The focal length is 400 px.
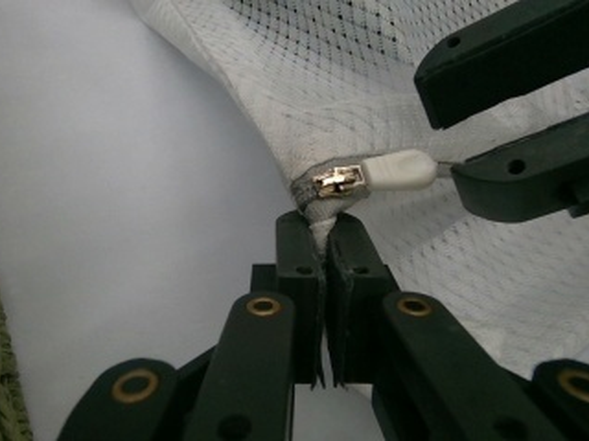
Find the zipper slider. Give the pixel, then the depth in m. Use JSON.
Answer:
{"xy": [339, 182], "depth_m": 0.085}

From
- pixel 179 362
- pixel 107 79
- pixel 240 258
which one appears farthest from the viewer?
pixel 107 79

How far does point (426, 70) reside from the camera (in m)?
0.11

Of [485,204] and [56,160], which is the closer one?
[485,204]

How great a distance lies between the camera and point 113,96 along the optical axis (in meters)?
0.20

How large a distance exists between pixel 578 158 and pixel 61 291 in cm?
15.0

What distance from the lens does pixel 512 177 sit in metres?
0.08

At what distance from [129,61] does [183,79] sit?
3.5cm

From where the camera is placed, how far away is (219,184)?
6.82 inches

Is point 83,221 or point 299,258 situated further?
point 83,221

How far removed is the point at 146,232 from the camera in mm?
153

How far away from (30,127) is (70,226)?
0.07 meters

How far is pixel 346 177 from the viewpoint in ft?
0.28

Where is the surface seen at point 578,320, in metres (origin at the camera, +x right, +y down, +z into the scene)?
(0.106, 0.038, 0.154)

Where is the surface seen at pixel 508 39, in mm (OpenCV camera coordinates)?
(53, -45, 102)

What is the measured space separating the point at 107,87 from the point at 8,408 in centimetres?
16.2

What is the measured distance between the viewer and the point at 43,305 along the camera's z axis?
12.9 cm

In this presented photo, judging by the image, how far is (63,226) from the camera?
0.15 m
